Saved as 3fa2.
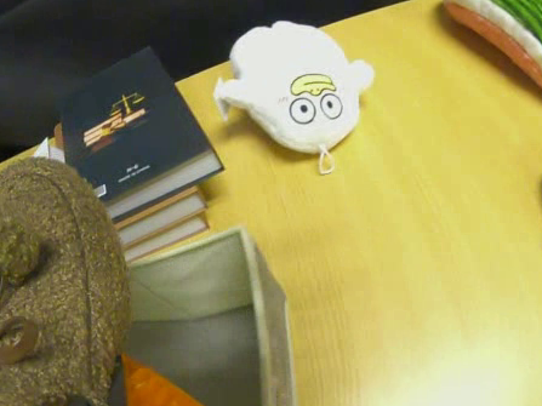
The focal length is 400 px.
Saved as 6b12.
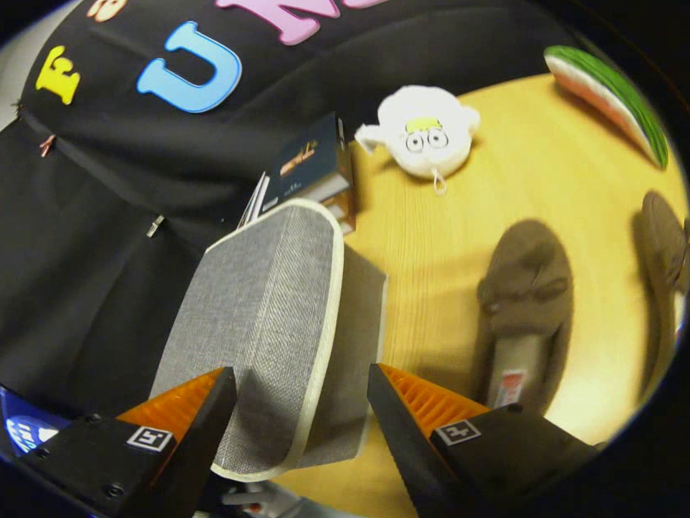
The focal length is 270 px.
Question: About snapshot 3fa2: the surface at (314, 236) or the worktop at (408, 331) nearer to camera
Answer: worktop at (408, 331)

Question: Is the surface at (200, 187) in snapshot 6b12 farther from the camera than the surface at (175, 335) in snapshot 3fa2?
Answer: Yes.

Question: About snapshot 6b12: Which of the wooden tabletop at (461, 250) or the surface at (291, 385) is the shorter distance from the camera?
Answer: surface at (291, 385)

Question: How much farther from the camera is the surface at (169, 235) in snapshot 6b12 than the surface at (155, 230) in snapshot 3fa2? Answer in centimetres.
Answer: 57.0

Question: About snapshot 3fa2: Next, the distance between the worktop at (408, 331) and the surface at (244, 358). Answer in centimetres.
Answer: 16.1

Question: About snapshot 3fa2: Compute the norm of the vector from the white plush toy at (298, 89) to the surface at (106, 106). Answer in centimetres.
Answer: 24.4

